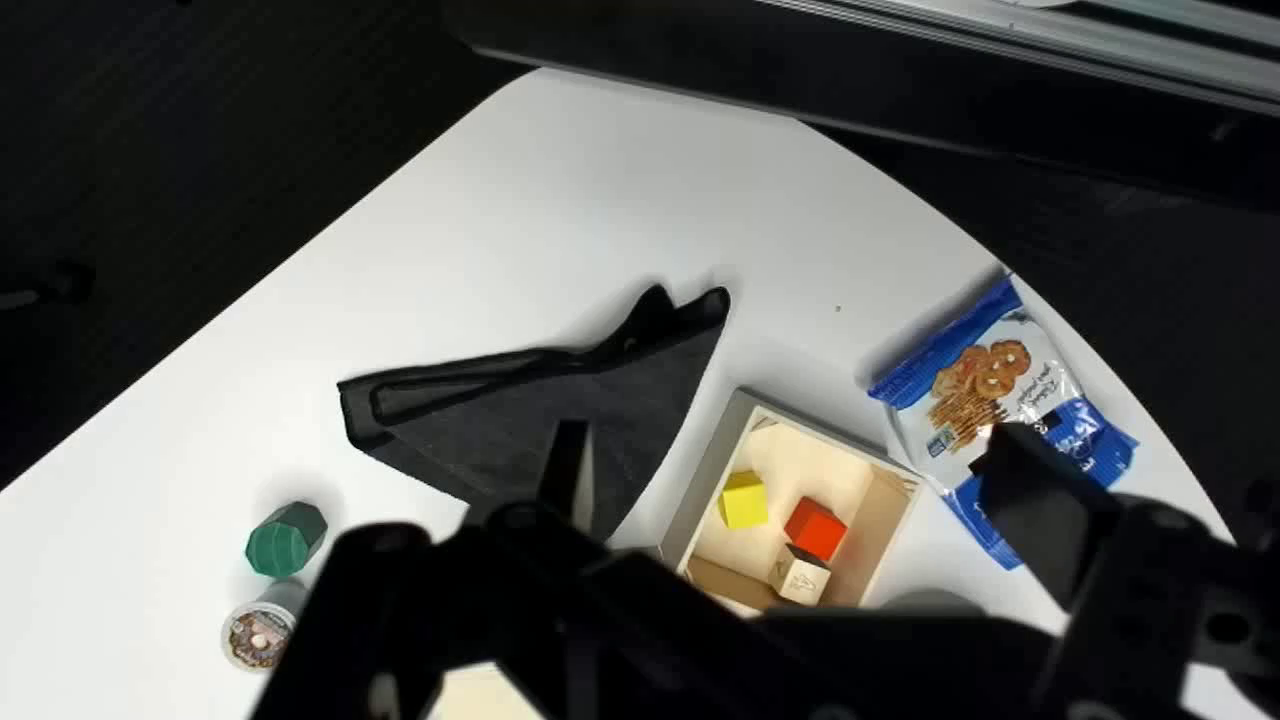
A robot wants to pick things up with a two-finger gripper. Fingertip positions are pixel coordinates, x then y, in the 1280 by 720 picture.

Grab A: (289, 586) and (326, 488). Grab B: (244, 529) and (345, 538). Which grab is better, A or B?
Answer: B

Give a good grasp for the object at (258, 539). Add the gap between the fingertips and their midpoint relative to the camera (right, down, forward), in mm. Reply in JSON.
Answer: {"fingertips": [[261, 502], [328, 561]], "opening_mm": 60, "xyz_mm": [-242, 116, 507]}

